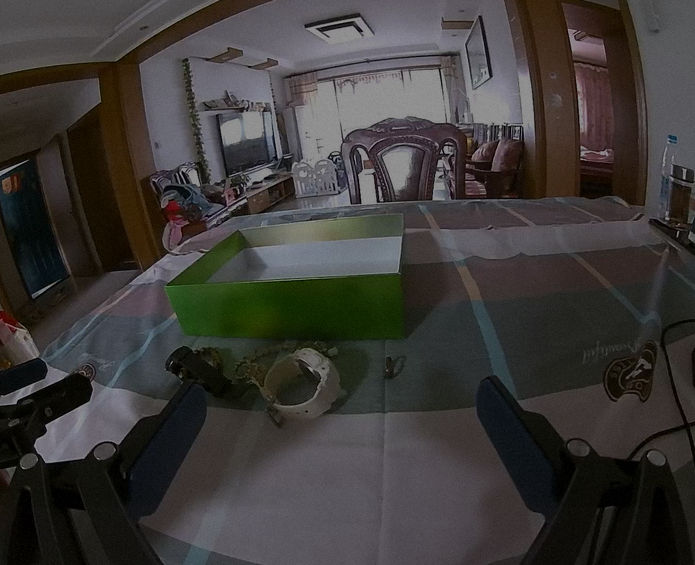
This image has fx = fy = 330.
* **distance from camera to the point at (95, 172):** 2.8 m
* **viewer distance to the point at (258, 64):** 4.4 m
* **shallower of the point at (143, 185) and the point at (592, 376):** the point at (592, 376)
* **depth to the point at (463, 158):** 1.0 m
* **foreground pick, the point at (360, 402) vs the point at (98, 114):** the point at (360, 402)
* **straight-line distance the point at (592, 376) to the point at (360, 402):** 0.2 m
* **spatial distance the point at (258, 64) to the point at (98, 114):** 2.9 m
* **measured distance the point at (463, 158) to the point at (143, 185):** 3.1 m
